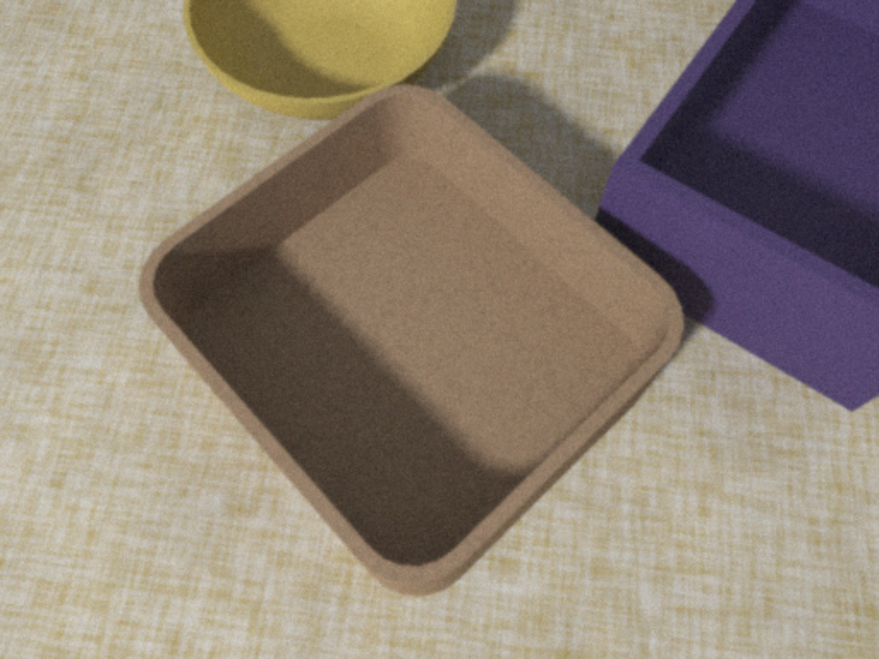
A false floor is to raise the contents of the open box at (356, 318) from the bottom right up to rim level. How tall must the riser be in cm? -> 4
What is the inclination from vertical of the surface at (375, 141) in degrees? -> 0
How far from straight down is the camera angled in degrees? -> 24
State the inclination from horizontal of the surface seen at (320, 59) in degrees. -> 0
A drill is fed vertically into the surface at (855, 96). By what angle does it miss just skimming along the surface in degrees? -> 90
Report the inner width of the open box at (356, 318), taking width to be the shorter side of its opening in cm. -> 14
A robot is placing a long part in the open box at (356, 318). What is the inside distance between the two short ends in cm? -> 15
